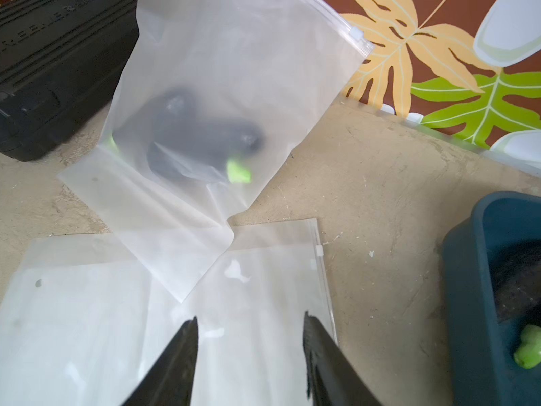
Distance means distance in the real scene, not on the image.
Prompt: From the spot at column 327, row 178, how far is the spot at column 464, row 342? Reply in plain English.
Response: Going straight from the spot at column 327, row 178 to the spot at column 464, row 342 covers 0.207 metres.

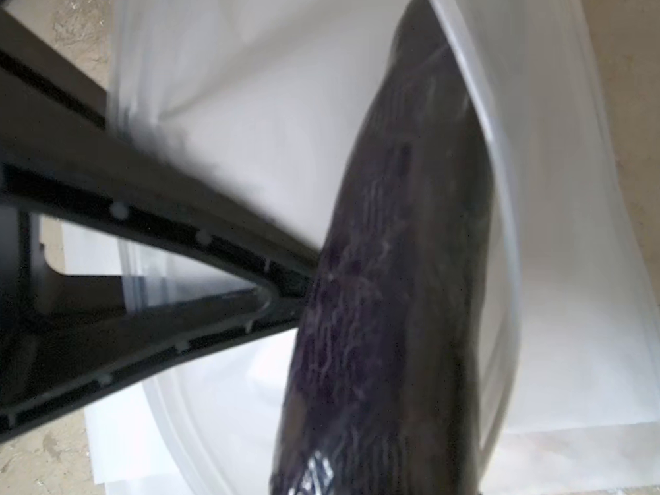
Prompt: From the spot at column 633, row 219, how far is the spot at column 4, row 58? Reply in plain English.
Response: Going straight from the spot at column 633, row 219 to the spot at column 4, row 58 covers 0.215 metres.

